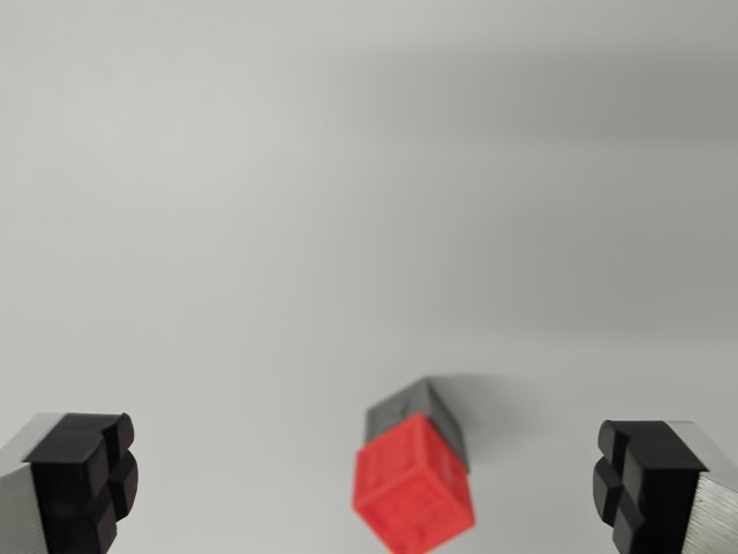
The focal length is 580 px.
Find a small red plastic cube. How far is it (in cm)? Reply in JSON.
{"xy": [411, 487], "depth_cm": 34.3}
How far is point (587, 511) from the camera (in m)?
0.470
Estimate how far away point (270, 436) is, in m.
0.458
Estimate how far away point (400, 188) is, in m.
0.392
